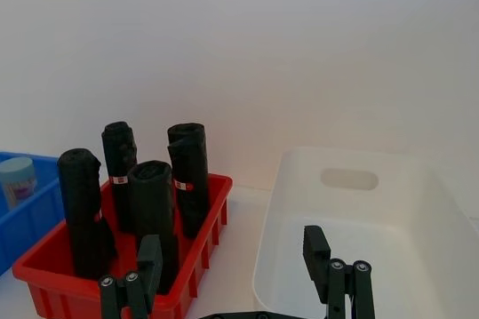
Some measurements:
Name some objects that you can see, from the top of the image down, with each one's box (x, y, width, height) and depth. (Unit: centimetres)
- black garbage bag roll: [101, 121, 36, 112]; 44.9 cm
- black garbage bag roll: [168, 124, 42, 115]; 42.8 cm
- black garbage bag roll: [57, 148, 59, 131]; 39.3 cm
- black garbage bag roll: [130, 161, 49, 133]; 32.7 cm

